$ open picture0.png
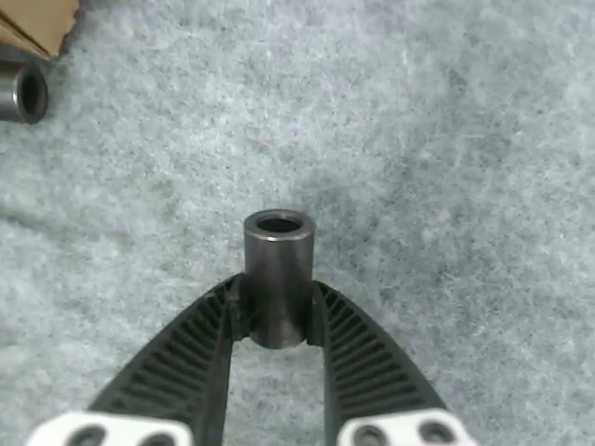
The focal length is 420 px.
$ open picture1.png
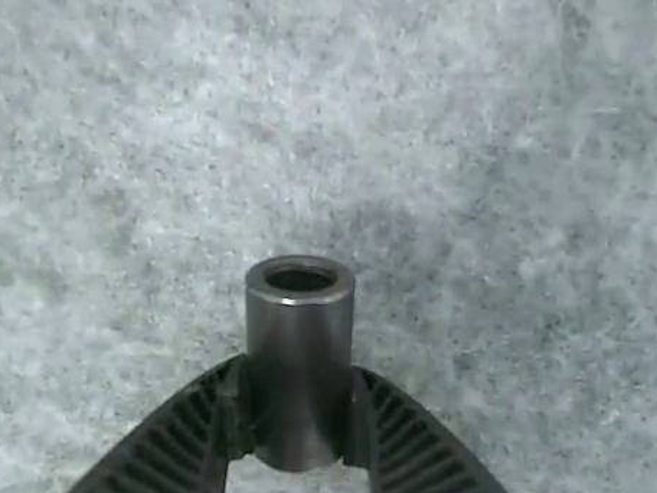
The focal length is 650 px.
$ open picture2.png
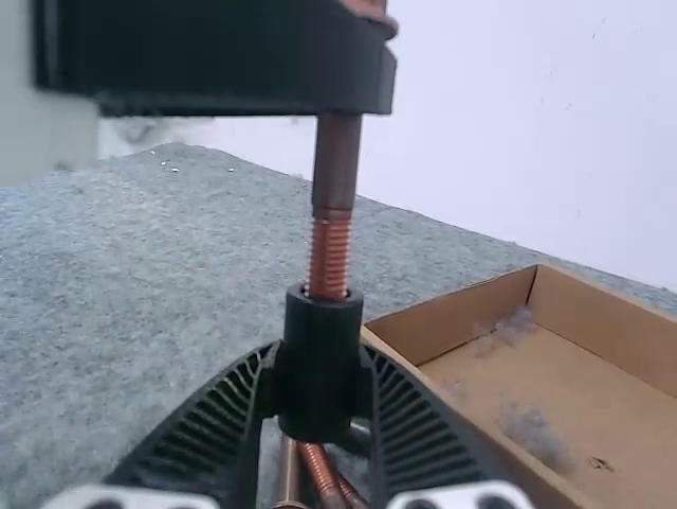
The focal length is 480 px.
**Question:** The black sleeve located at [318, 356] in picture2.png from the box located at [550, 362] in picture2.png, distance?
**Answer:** 242 mm.

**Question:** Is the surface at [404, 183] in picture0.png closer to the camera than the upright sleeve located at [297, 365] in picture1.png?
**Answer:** No.

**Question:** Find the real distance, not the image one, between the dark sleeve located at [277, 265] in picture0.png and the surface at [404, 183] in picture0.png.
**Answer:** 62 mm.

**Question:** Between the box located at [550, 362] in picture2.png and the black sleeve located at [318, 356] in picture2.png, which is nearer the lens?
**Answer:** The black sleeve.

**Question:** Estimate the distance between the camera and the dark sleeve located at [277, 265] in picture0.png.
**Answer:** 112 mm.

